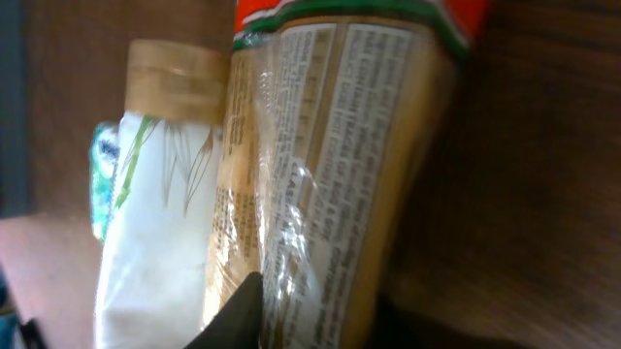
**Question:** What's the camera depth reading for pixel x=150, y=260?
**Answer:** 11.2 cm

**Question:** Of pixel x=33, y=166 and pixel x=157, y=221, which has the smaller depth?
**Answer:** pixel x=157, y=221

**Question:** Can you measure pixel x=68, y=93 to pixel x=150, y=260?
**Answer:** 26.2 cm

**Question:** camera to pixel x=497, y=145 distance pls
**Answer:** 8.9 cm

